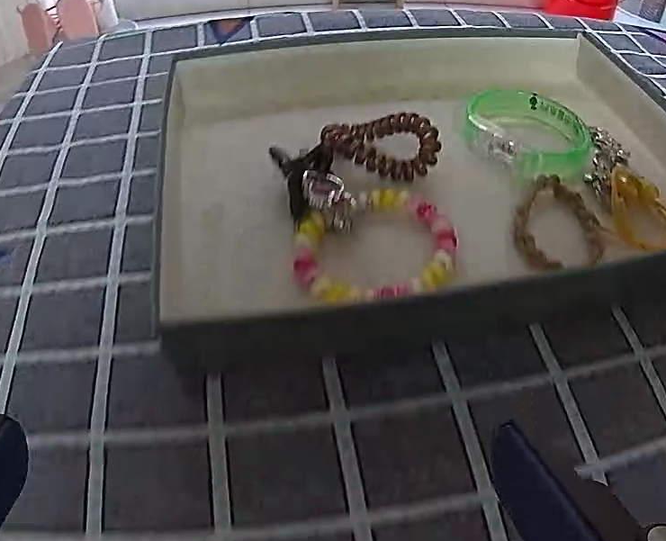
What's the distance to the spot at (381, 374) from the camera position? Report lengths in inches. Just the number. 7.9
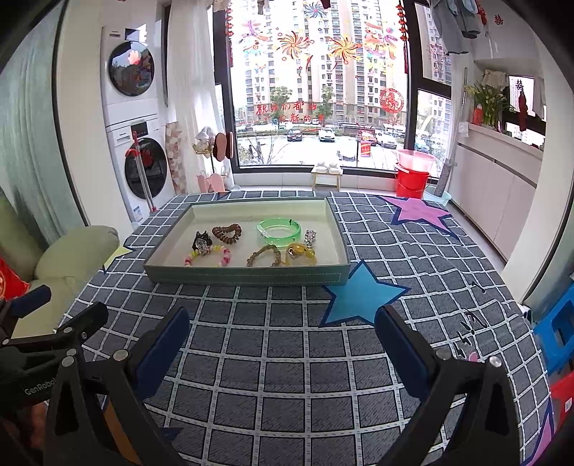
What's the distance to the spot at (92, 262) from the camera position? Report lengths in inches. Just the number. 18.7
